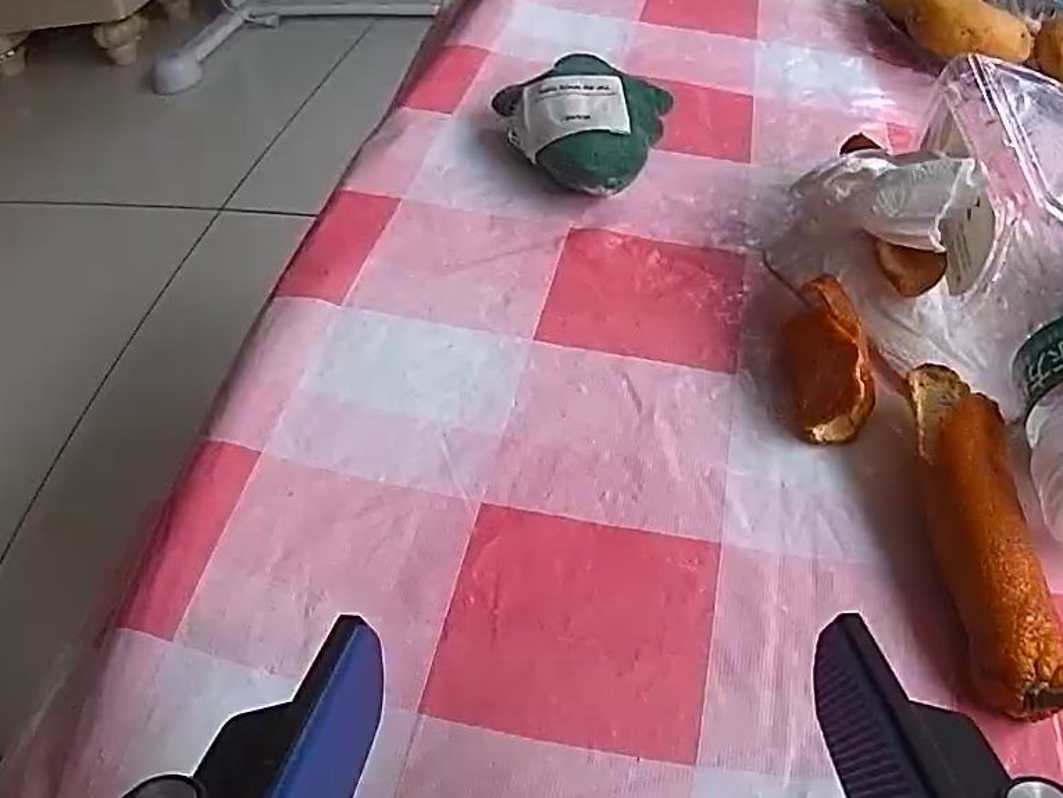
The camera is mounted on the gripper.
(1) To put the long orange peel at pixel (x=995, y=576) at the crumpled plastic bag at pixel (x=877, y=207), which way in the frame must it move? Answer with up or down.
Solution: up
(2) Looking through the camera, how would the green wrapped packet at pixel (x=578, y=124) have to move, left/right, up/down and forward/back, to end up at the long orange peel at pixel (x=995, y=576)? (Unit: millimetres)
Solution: right 92 / down 128 / back 96
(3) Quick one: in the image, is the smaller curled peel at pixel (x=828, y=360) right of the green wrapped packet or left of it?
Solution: right
